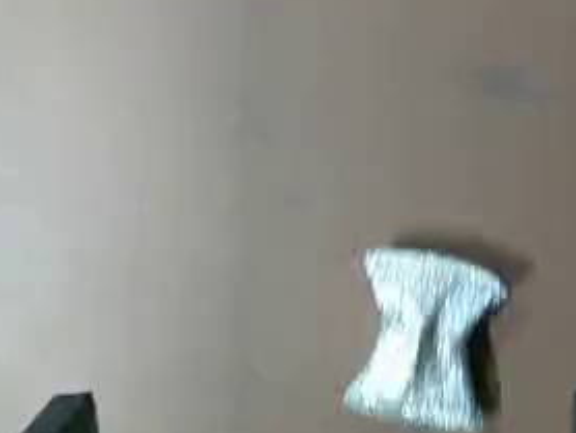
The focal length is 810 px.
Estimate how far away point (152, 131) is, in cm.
54.0
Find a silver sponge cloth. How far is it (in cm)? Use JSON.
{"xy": [432, 293], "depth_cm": 52.3}
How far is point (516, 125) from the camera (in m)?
0.52
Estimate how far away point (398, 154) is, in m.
0.53
